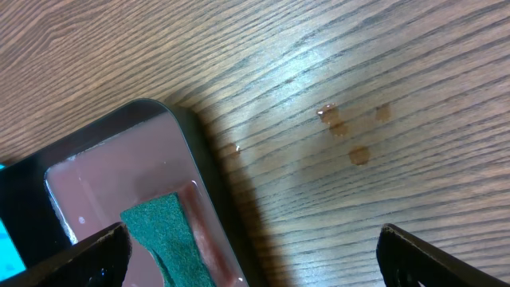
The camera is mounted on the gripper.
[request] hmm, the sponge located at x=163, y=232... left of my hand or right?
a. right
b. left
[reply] b
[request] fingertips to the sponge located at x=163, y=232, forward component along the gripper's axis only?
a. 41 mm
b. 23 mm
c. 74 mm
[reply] c
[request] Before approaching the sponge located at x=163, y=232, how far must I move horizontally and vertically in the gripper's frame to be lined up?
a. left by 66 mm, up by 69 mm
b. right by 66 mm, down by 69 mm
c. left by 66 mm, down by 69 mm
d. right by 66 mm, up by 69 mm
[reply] c
